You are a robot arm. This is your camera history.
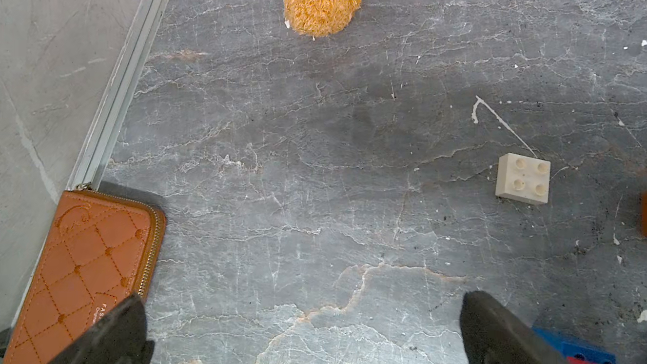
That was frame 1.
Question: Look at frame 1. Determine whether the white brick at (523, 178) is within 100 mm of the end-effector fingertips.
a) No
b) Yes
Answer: a

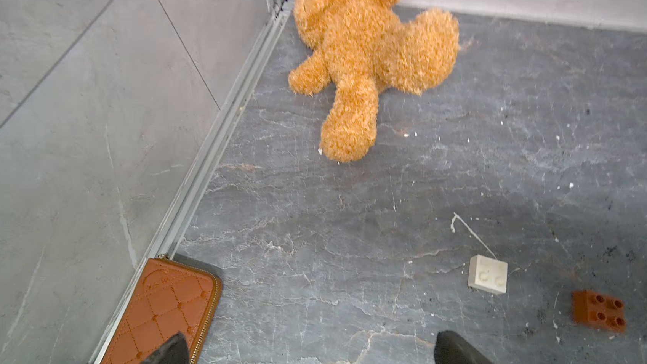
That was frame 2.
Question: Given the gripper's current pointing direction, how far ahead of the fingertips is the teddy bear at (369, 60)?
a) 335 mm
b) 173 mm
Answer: a

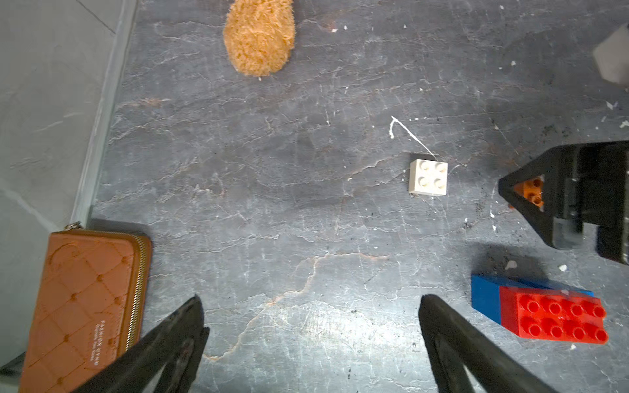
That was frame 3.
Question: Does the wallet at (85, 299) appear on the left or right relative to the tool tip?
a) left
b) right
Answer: a

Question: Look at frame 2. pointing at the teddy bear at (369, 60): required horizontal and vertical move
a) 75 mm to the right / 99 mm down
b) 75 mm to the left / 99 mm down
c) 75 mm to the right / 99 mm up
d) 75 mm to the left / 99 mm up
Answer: c

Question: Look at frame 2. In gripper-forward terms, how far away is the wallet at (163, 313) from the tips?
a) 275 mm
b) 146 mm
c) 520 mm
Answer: b

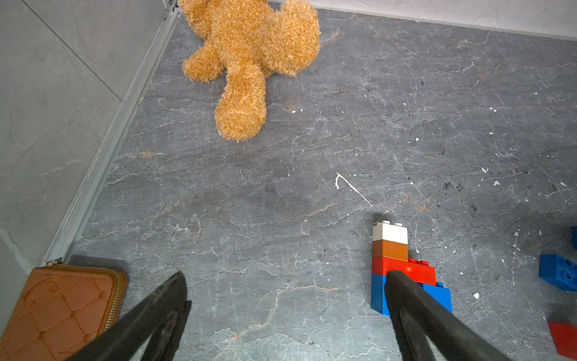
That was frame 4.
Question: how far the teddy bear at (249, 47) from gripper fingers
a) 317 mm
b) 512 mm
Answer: a

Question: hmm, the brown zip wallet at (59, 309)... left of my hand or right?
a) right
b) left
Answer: b

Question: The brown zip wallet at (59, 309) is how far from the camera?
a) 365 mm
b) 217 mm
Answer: b

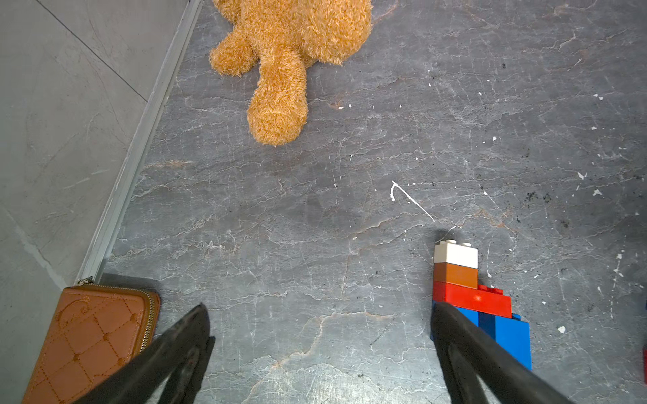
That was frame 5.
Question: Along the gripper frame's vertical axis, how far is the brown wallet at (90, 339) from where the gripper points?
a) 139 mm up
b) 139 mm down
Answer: b

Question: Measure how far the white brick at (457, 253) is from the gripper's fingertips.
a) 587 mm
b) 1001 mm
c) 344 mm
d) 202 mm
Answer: d

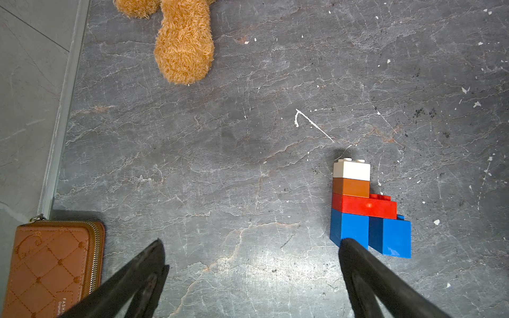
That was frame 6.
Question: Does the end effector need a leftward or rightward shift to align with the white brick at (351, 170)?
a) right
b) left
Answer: a

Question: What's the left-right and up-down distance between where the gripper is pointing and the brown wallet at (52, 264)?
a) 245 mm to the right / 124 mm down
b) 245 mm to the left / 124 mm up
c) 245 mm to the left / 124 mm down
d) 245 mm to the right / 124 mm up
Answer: c

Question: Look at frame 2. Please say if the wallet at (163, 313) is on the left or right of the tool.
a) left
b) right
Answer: a

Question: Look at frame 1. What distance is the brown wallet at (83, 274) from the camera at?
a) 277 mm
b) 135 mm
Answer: a

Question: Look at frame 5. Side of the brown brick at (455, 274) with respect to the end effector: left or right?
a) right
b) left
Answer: a

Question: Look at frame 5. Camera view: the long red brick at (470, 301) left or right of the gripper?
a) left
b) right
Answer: b

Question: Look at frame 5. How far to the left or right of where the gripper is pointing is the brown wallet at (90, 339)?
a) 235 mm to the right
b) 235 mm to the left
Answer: b

